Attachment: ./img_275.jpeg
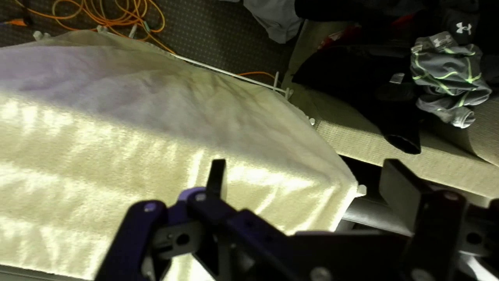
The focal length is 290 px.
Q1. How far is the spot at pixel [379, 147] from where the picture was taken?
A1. 35.1 inches.

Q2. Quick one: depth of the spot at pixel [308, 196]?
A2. 20.2 inches.

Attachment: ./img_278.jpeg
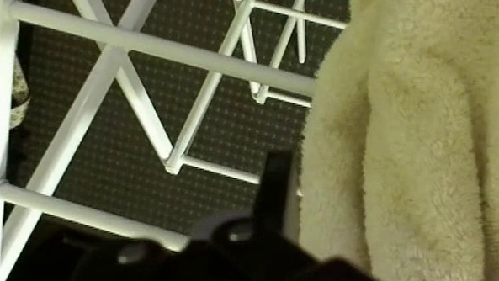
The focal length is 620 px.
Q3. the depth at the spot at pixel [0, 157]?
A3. 14.9 inches.

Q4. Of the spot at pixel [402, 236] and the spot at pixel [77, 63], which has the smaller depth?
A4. The spot at pixel [402, 236].

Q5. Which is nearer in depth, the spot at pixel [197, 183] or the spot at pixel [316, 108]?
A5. The spot at pixel [316, 108].

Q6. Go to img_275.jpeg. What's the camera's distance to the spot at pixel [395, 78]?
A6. 35.9 inches.

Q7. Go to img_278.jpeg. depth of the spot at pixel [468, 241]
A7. 9.4 inches.

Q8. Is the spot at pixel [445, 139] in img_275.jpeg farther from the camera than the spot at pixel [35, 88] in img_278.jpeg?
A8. No.

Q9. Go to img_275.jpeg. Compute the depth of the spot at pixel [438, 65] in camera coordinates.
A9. 30.1 inches.

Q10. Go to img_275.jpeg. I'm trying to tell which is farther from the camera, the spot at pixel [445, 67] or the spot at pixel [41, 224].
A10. The spot at pixel [445, 67].

